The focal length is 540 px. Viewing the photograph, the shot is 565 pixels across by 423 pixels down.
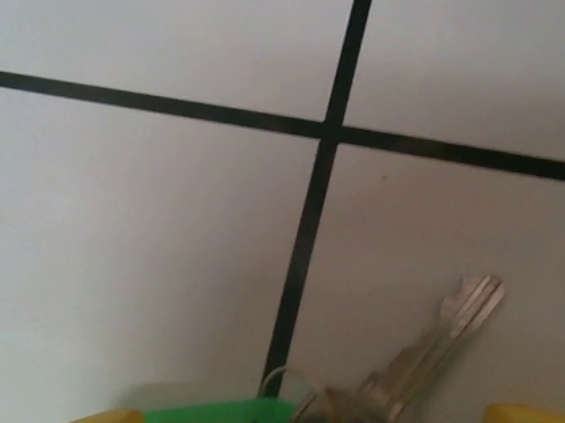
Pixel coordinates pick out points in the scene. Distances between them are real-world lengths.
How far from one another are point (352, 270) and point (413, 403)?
1.05 inches

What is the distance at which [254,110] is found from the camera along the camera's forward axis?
4.53 inches

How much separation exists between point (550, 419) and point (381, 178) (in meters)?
0.05

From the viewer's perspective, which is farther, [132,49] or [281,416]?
[132,49]

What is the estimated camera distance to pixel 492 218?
3.92 inches

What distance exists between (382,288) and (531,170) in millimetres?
36

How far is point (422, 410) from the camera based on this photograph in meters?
0.09

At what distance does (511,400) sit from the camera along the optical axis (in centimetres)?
9.2

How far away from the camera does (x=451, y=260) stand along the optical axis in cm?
9.9

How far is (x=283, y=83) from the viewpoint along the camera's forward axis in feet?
0.38

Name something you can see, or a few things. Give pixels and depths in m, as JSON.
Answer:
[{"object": "key", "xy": [417, 361], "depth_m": 0.095}]

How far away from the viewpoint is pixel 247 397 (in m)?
0.10

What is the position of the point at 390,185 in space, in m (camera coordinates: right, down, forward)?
(0.021, -0.005, 0.105)

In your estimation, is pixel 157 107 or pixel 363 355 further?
pixel 157 107

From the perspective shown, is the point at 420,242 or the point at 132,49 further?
the point at 132,49

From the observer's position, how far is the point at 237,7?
12.2 centimetres

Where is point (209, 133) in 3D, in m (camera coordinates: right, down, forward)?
(-0.016, -0.017, 0.116)

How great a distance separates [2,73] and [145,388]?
8.3 cm
